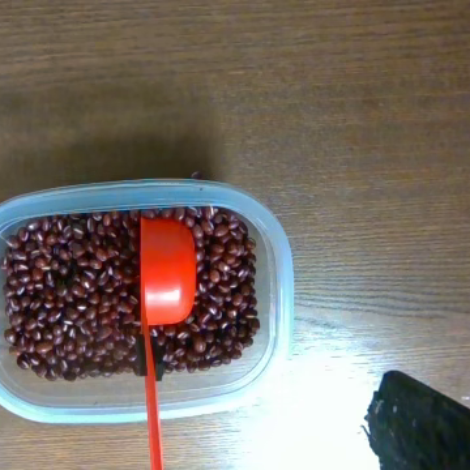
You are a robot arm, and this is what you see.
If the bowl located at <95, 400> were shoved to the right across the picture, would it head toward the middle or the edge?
The middle

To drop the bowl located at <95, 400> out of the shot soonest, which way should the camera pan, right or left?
Right

